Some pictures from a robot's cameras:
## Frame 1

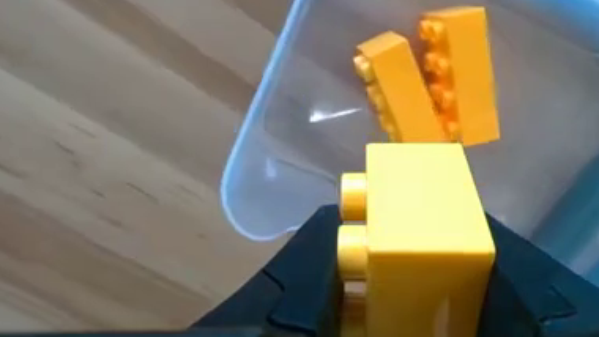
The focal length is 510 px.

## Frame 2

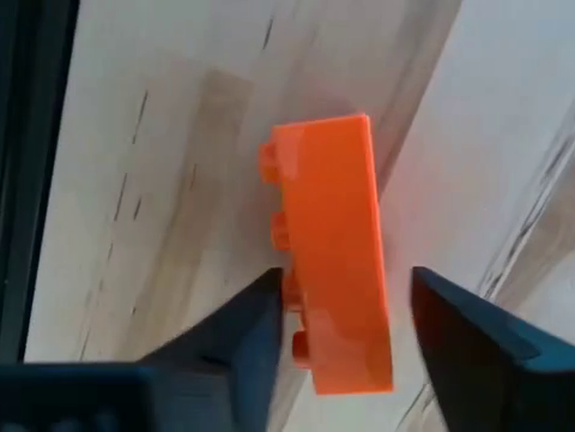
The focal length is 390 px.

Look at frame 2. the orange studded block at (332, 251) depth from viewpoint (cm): 8.3
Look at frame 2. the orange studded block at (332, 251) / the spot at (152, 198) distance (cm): 6.4
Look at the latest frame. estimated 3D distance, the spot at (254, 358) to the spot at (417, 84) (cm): 7.9
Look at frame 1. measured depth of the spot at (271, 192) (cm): 28.6
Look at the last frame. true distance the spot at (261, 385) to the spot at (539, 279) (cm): 8.8
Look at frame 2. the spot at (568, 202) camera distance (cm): 10.3
